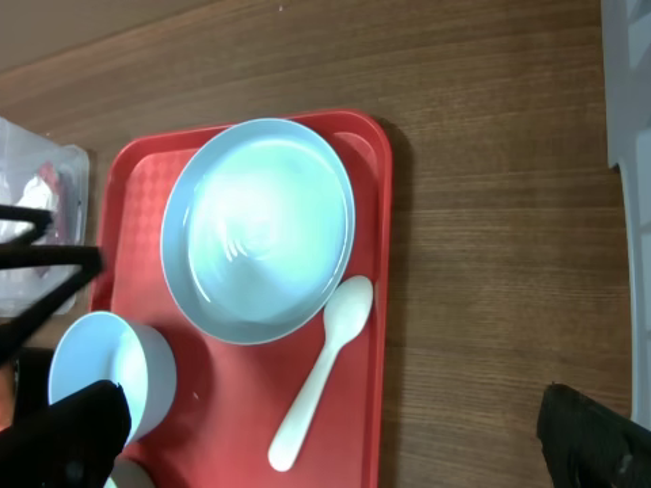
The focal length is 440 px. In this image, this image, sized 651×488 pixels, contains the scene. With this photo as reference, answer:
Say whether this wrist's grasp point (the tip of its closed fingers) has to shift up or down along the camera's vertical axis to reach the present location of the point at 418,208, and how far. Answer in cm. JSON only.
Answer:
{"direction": "up", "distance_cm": 6.1}

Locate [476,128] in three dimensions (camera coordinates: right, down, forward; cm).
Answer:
(10.9, -8.3, 31.4)

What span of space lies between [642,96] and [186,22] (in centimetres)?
41.8

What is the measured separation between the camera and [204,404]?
0.371 meters

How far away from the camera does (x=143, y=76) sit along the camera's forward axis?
0.471 m

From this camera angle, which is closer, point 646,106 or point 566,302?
point 646,106

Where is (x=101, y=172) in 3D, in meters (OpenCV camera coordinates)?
(-0.243, -0.077, 0.476)

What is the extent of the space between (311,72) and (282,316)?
21.0 cm

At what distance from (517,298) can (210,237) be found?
25.5 cm

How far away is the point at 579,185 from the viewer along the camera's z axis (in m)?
0.280

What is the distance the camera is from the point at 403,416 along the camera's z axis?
30.4 cm

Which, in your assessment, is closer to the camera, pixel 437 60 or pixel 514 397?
pixel 514 397

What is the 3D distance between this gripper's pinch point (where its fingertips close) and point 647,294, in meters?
0.195

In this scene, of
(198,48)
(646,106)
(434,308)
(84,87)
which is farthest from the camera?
(84,87)

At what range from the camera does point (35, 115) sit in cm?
54.4

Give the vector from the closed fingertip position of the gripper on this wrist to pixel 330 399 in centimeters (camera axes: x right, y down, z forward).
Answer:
(0.3, 8.0, 23.0)

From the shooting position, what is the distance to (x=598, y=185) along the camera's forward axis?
0.904 feet

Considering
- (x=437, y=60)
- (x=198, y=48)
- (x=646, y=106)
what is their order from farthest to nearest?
(x=198, y=48)
(x=437, y=60)
(x=646, y=106)

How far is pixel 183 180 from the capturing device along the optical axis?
394 mm

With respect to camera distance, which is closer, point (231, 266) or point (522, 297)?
point (522, 297)

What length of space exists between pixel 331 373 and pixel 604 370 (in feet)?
0.580

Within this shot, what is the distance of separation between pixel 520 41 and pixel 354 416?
29.3 cm

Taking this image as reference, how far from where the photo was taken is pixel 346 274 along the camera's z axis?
13.14 inches

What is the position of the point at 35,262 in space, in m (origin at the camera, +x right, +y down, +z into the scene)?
(-0.146, 0.009, 0.222)

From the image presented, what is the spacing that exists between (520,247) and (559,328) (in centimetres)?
5.6

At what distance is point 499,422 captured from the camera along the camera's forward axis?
10.94 inches

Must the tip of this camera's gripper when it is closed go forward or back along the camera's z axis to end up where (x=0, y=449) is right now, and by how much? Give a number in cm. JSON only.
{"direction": "back", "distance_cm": 3.2}
